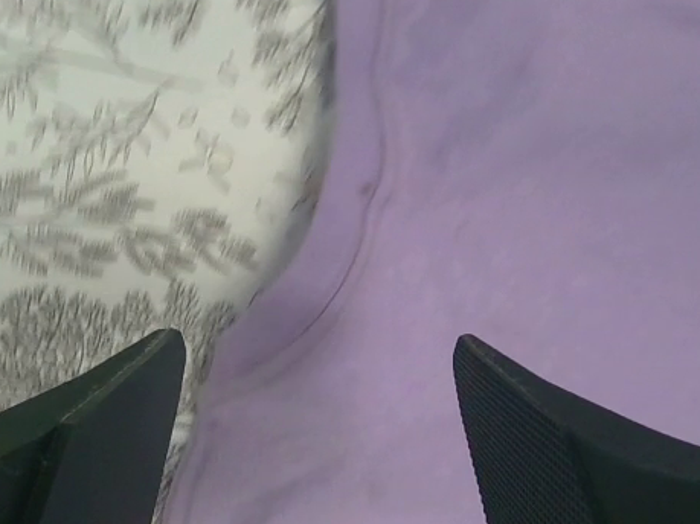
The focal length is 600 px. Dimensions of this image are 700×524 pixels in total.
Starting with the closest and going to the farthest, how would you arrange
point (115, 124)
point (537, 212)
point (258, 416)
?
point (115, 124)
point (258, 416)
point (537, 212)

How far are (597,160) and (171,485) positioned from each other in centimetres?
21.0

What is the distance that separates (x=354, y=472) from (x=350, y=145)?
4.98 inches

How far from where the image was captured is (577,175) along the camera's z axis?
0.246 m

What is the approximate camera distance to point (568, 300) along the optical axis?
25.0 cm

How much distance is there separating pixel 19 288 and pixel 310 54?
130 millimetres

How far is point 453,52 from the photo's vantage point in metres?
0.229

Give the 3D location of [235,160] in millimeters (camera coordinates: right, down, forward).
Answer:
(-41, -36, 212)

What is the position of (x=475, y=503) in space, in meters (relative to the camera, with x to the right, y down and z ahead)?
(0.052, 0.100, 0.248)

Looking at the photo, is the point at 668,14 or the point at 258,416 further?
the point at 668,14

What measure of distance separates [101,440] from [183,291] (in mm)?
119

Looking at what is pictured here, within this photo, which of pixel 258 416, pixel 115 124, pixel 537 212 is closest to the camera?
pixel 115 124

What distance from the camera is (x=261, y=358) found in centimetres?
22.0

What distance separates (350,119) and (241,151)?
41 millimetres

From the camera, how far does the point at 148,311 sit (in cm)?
20.9

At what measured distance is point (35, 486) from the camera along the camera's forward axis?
73 millimetres

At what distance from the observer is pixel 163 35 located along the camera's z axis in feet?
0.663

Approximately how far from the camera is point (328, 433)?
0.230 metres

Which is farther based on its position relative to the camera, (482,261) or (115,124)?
(482,261)

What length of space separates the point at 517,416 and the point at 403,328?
0.132 metres

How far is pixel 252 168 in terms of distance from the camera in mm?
214

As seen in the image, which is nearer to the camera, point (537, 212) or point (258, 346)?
point (258, 346)

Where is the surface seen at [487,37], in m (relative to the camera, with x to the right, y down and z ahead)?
(0.052, -0.085, 0.231)
